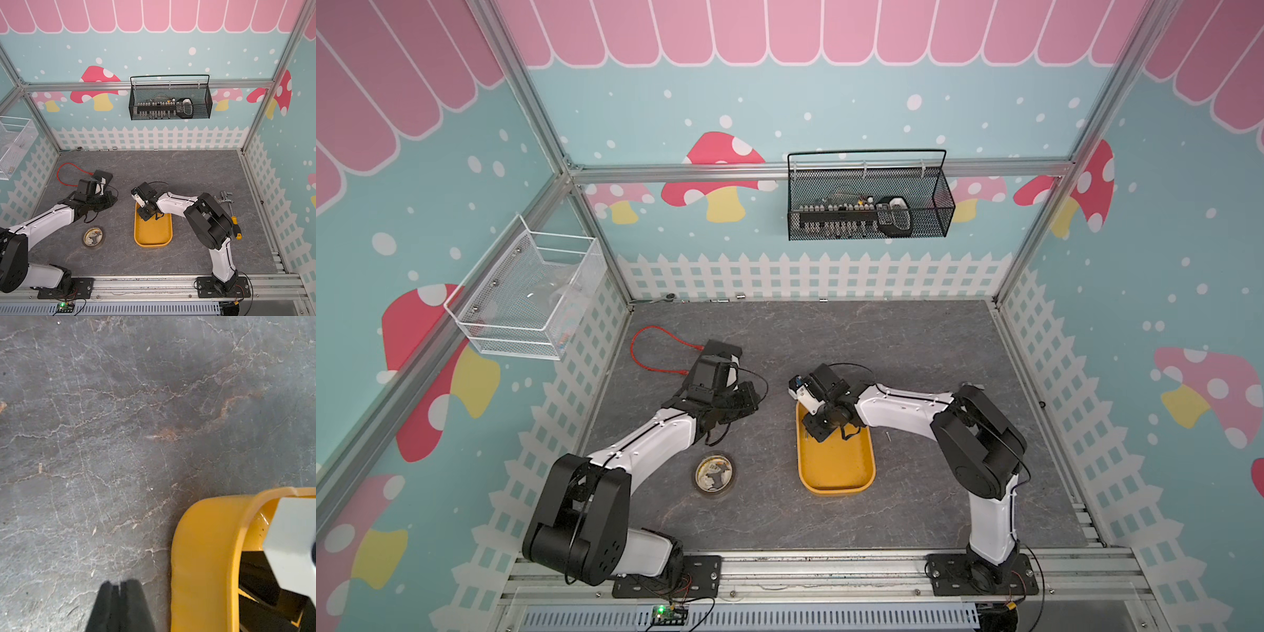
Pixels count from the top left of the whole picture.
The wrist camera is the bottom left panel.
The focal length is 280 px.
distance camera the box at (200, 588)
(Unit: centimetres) 20.2
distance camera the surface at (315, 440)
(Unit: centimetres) 40.6
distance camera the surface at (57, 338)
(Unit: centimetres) 16.4
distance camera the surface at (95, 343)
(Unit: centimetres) 18.2
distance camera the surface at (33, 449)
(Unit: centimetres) 15.7
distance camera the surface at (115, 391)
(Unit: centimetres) 19.5
